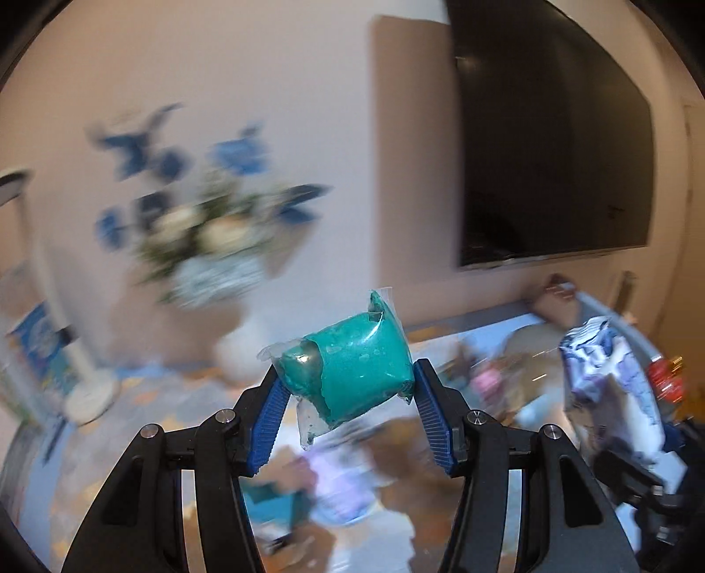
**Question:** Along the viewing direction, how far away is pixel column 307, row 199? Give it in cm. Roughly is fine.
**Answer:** approximately 38 centimeters

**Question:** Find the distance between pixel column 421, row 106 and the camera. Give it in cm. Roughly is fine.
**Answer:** approximately 34 centimeters

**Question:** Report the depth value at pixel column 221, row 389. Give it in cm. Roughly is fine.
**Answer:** approximately 38 centimeters

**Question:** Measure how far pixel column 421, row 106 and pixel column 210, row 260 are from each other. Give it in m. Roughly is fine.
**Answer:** approximately 0.38 meters

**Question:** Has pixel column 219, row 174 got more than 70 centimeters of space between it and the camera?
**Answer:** nope

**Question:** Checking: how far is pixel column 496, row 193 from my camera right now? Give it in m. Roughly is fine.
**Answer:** approximately 0.33 meters

